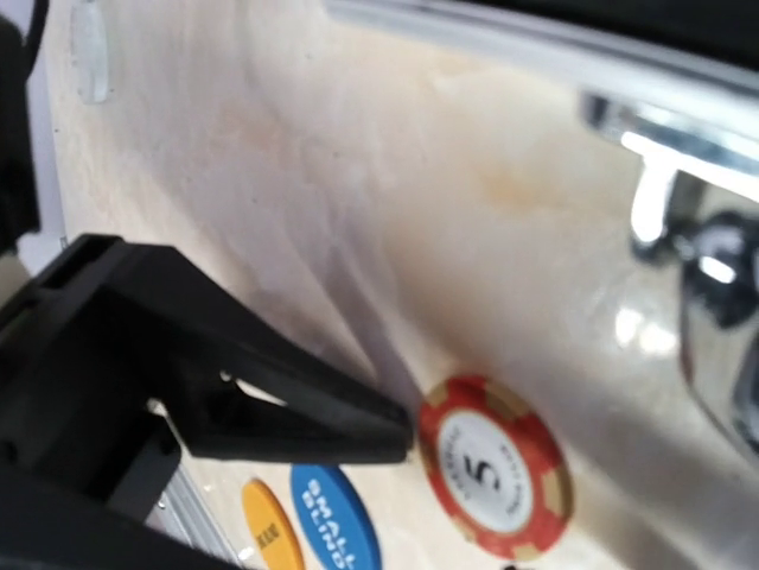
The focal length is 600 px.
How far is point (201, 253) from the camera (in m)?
0.236
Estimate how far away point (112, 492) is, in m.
0.146
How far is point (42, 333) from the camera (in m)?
0.126
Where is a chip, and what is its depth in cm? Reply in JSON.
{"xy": [493, 462], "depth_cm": 11.5}
